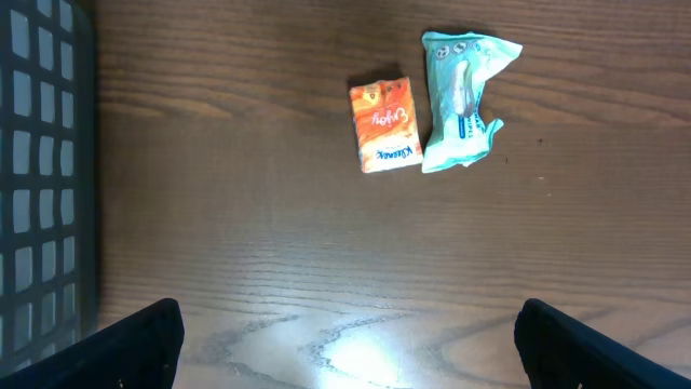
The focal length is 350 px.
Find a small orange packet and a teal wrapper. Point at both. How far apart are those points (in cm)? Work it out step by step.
Small orange packet: at (384, 120), depth ≈ 29.1 cm
Teal wrapper: at (471, 55), depth ≈ 28.4 cm
Offset across the image ≈ 8.7 cm
Depth offset = 29.1 − 28.4 = 0.7 cm
Straight-line distance = √(offset across the image² + depth offset²) = √(8.7² + 0.7²) = 8.7 cm
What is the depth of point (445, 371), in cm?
33.3
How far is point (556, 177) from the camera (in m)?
0.334
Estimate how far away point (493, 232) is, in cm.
33.2
